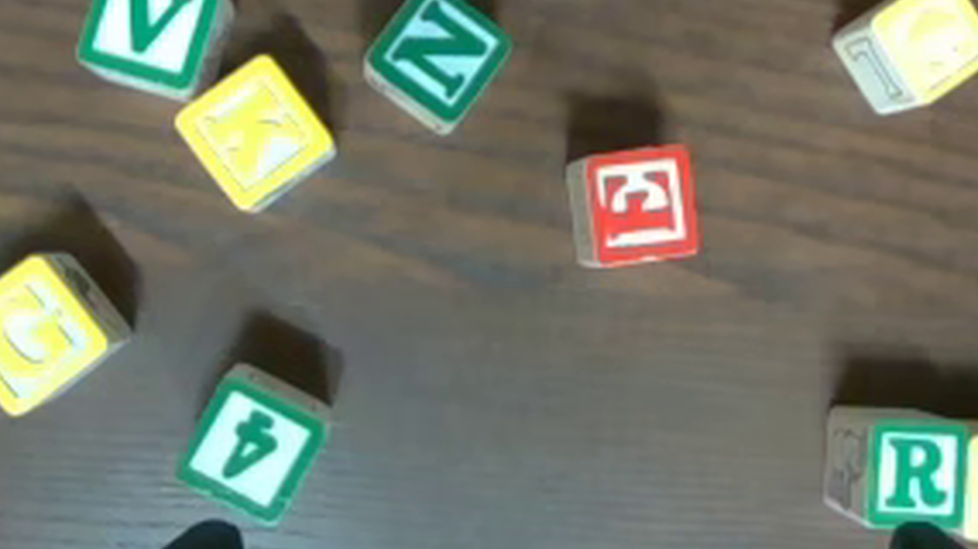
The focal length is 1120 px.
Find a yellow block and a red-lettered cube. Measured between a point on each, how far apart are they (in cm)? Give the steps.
Yellow block: pixel (252, 128), depth ≈ 29.0 cm
Red-lettered cube: pixel (633, 197), depth ≈ 30.5 cm
Difference across the image ≈ 10.1 cm
Depth difference = 30.5 - 29.0 = 1.5 cm
Total distance = √(difference across the image² + depth difference²) = √(10.1² + 1.5²) = 10.2 cm
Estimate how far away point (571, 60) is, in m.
0.34
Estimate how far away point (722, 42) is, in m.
0.34
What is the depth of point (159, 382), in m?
0.31
